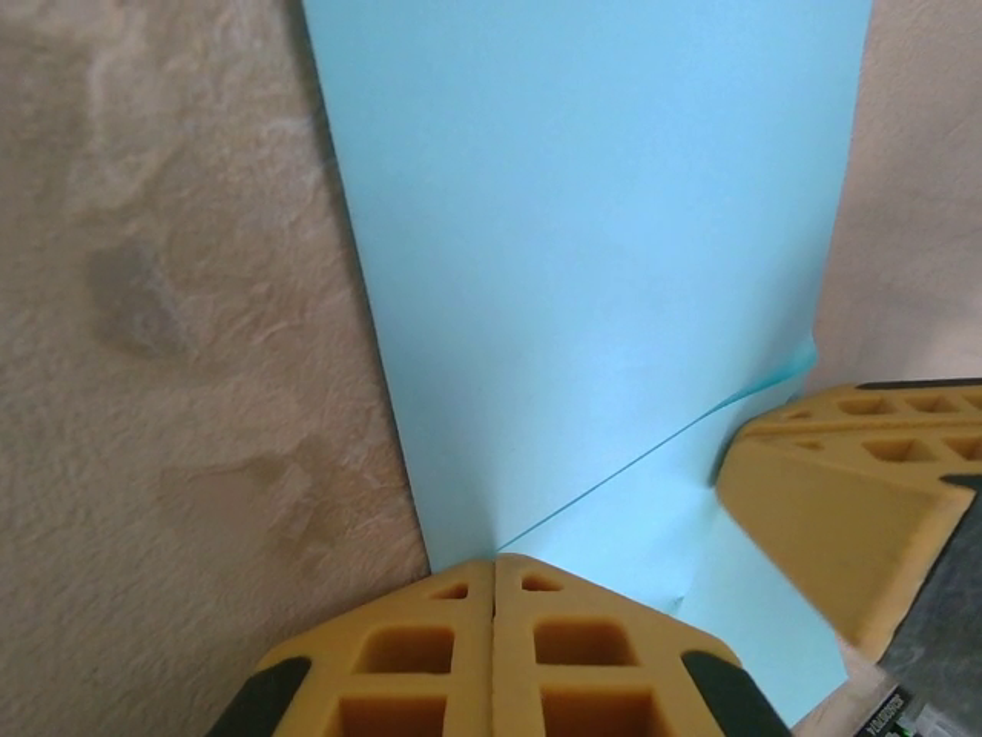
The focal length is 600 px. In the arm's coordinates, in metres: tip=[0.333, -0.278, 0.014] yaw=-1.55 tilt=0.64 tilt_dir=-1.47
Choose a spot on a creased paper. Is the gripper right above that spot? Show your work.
Creased paper: at (597, 231)
Spot straight below the gripper: (488, 582)
Gap right in the picture ≈ 0.016 m
Gap up in the picture ≈ 0.053 m
Picture right, in the arm's axes = (cos(yaw), sin(yaw)) = (cos(-1.55), sin(-1.55)) = (0.021, -1.000)
Picture up, in the arm's axes = (-sin(yaw), cos(yaw)) = (1.000, 0.021)
Move = gap right × picture right + gap up × picture up = 0.016 × (0.021, -1.000) + 0.053 × (1.000, 0.021) = (0.053, -0.015) m
Target = tip + move = (0.333, -0.278) + (0.053, -0.015) = (0.386, -0.293) m
Length of the move = √(0.053² + (-0.015)²) = 0.055 m
Lined up (within 0.02 m)? 0.055 ≥ 0.02, so no
